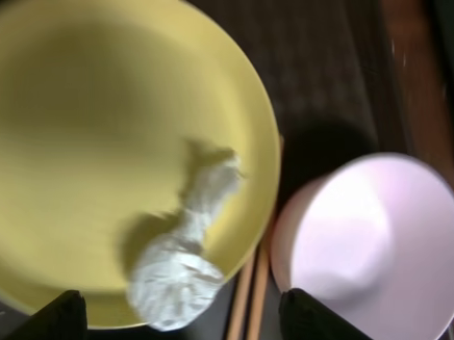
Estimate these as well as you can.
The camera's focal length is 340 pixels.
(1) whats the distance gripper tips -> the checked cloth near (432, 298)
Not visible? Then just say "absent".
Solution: absent
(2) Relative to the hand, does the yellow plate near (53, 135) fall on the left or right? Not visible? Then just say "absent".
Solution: That's left.
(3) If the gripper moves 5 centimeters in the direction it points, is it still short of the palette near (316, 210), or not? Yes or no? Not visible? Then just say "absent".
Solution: absent
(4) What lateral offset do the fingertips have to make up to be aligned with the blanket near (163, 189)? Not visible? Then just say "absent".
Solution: absent
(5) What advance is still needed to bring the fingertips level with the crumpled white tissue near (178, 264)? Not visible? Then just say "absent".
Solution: About 7.2 centimeters, forward only.
